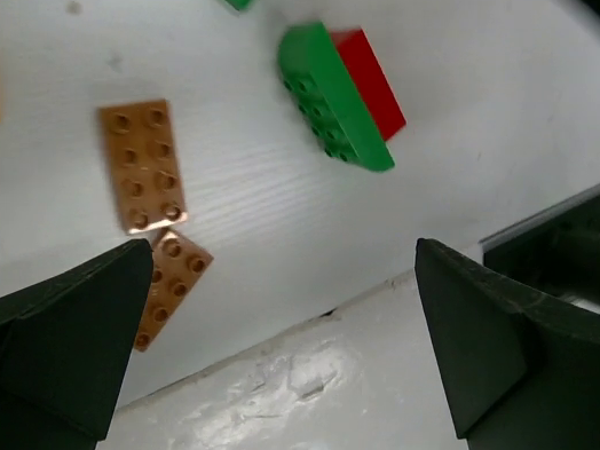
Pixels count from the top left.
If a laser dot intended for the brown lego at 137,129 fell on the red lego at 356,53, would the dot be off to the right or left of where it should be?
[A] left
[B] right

B

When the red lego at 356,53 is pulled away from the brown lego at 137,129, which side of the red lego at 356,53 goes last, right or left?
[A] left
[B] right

A

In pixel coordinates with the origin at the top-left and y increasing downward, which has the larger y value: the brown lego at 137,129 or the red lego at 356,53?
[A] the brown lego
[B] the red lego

A

